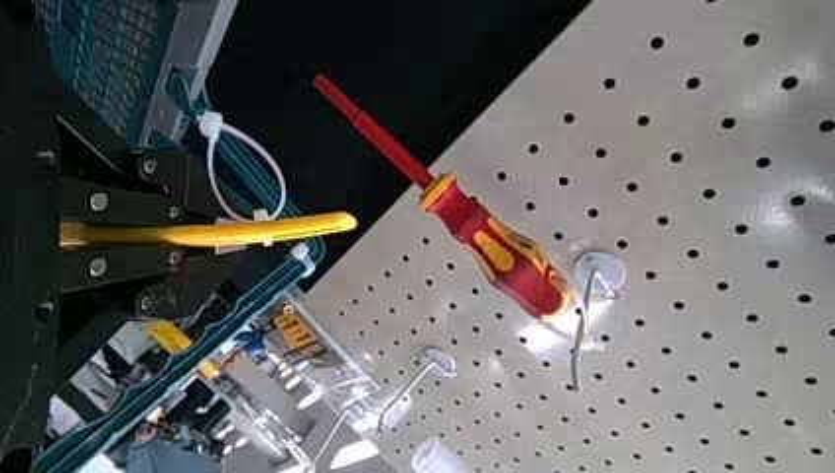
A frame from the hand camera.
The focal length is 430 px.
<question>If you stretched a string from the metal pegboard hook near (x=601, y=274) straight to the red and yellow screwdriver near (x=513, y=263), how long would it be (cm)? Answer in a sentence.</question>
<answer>It's about 10.1 centimetres.</answer>
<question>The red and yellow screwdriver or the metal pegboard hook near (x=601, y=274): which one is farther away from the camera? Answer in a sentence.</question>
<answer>The metal pegboard hook is farther.</answer>
